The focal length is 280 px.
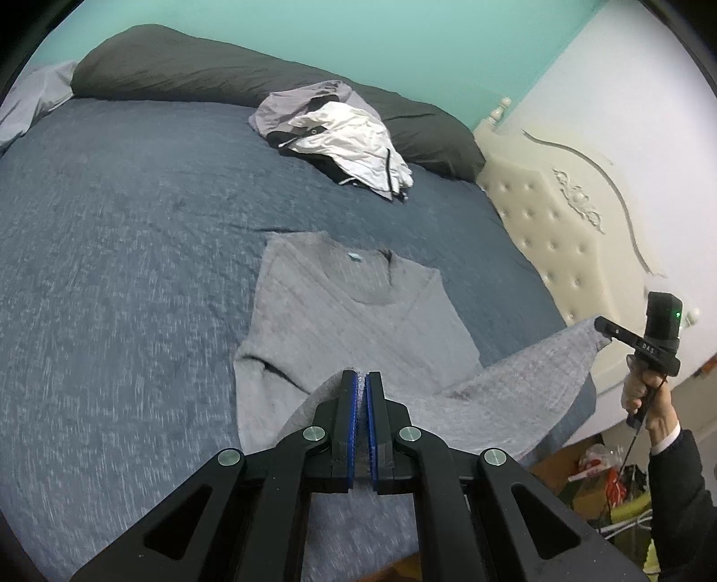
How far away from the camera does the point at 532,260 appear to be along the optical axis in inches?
43.07

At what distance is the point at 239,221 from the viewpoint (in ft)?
1.458

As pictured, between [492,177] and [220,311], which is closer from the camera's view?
[220,311]

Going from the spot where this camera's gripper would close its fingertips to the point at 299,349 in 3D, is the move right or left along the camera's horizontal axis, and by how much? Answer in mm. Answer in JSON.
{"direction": "left", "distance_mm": 91}

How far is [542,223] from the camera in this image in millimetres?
1036

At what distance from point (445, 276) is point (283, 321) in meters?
0.488

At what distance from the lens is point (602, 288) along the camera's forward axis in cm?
81.3

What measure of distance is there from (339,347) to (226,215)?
0.310 meters

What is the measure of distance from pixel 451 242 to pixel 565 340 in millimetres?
594

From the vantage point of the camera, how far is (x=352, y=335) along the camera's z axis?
429 mm

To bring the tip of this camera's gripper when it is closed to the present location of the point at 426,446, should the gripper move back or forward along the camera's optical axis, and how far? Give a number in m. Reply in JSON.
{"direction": "back", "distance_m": 0.060}

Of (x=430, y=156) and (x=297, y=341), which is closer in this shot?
(x=297, y=341)

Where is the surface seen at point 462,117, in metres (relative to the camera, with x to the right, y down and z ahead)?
(0.523, -1.006, 1.197)

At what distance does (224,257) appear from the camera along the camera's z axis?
38.6 cm

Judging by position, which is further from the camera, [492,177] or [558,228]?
[492,177]

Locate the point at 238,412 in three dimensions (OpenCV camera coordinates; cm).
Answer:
(-14.9, 12.7, 28.2)

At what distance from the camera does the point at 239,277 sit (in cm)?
38.6

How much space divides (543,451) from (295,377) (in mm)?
617

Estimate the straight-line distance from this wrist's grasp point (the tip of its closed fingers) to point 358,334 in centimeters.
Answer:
30.5

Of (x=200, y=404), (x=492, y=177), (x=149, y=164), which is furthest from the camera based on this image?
(x=492, y=177)

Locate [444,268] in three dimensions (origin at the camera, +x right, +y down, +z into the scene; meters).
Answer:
(0.216, -0.096, 0.741)

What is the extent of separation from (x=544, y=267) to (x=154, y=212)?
134.2 centimetres

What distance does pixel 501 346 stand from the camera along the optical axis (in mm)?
672

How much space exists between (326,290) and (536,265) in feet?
3.472

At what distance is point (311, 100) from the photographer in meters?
0.686

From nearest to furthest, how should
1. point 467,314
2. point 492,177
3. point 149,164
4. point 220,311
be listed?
1. point 220,311
2. point 149,164
3. point 467,314
4. point 492,177

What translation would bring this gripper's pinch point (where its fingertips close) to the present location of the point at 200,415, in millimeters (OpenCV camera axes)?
(-193, 95, 134)
